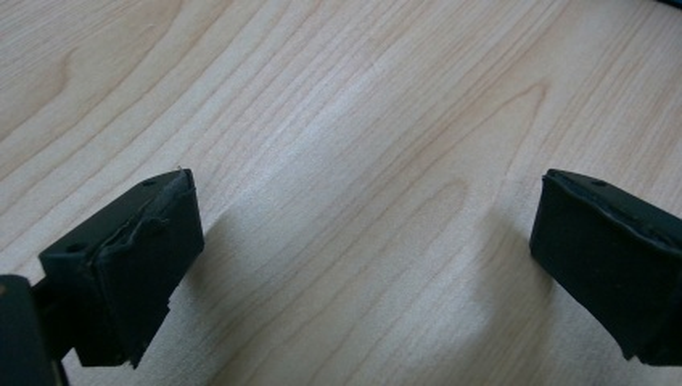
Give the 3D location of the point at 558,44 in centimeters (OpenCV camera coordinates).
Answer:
(7.8, -5.3, 12.3)

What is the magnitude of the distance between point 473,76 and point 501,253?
6.0cm

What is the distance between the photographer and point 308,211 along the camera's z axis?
0.10m

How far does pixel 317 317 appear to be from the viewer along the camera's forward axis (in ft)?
0.29

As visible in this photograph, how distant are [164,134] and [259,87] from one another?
0.03m

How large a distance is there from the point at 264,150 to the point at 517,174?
0.250ft

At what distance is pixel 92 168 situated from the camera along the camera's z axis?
0.10 metres

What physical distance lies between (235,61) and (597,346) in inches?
5.27

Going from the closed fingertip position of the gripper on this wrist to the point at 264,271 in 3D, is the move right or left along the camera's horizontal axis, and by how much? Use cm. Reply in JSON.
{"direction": "left", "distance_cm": 3.0}

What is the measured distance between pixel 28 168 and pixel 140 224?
7.1 centimetres

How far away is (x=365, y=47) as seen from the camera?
12.2 centimetres

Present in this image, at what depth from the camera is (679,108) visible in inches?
4.44

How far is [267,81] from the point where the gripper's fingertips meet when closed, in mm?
56

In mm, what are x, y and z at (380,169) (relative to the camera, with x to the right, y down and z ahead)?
(12, -7, 104)

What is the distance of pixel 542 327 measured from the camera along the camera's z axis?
0.285 feet

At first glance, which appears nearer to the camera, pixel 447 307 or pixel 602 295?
pixel 602 295

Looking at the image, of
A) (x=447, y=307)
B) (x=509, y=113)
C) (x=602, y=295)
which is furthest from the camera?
(x=509, y=113)

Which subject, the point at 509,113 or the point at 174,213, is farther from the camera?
the point at 509,113

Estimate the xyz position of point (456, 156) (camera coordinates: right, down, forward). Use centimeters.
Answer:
(3.5, -1.1, 10.5)

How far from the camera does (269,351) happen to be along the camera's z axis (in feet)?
0.28

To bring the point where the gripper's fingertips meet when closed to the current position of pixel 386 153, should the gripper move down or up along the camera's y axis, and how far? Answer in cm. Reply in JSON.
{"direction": "up", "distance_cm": 1.8}

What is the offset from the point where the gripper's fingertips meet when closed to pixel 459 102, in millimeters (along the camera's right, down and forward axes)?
(28, -36, 1)

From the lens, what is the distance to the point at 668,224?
6.1 cm

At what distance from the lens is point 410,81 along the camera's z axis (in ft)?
0.38

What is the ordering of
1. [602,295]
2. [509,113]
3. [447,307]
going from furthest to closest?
[509,113] > [447,307] > [602,295]

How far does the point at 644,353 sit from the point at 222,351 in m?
0.09
